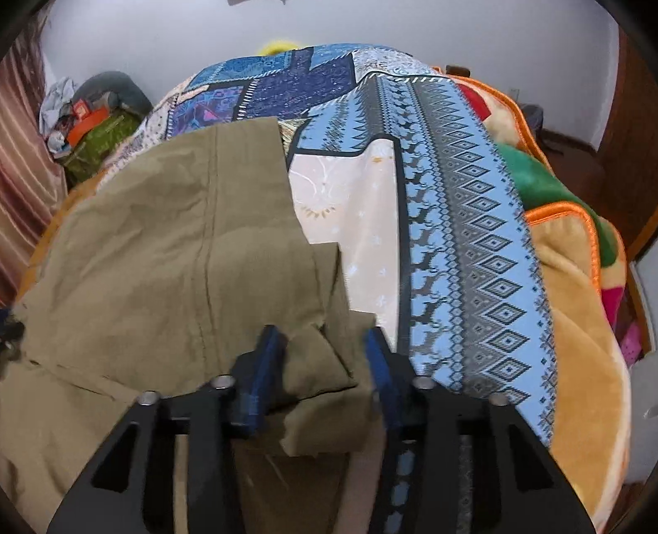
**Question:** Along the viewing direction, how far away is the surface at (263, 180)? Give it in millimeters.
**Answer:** 201 mm

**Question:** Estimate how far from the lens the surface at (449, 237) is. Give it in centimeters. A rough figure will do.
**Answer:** 15 cm

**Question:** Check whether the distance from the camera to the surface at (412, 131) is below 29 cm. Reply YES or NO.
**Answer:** YES

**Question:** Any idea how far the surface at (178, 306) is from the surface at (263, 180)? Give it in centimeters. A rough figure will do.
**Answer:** 13 cm

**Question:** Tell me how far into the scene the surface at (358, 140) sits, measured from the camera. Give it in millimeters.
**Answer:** 211 mm

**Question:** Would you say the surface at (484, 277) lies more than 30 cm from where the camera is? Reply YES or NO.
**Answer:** NO

